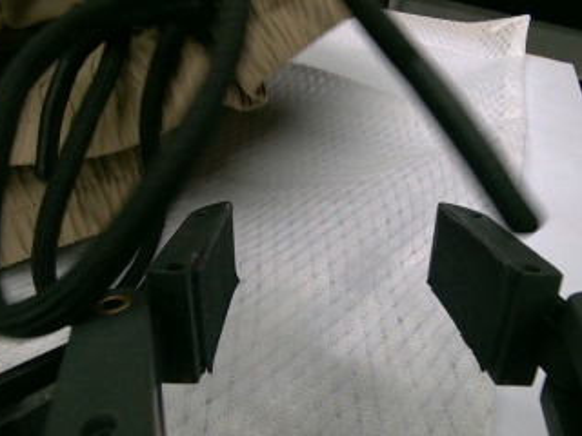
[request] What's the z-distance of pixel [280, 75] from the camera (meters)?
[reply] 0.245 m.
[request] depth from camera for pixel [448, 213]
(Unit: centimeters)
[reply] 9.2 cm.
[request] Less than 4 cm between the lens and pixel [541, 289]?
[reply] No.
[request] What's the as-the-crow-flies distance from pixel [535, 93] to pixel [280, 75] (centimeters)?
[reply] 18.2 cm.
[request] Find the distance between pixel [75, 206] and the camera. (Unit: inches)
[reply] 6.4 in.
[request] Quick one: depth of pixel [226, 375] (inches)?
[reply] 5.0 in.
